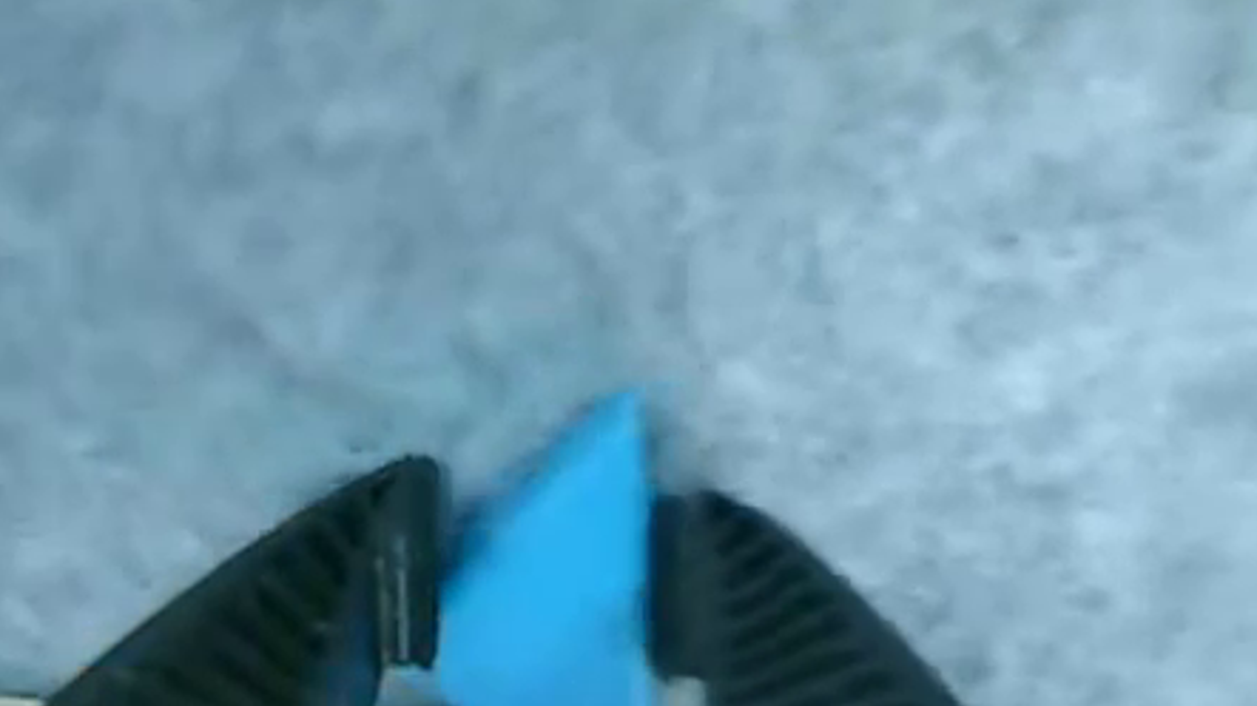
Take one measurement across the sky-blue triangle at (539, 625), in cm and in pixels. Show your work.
True span ≈ 1.8 cm
Endpoints: (439, 633), (646, 618)
Span in the image = √((646 - 439)² + (633 - 618)²) = 208 px
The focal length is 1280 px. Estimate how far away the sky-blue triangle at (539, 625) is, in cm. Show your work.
Distance from the camera = focal length · true span / span in the image = 1280 · 1.8 / 208 = 11.1 cm
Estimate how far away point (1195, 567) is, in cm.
11.8
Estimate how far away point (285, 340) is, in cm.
11.5
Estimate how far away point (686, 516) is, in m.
0.110
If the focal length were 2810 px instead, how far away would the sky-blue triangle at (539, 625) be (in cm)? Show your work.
Distance from the camera = focal length · true span / span in the image = 2810 · 1.8 / 208 = 24.3 cm
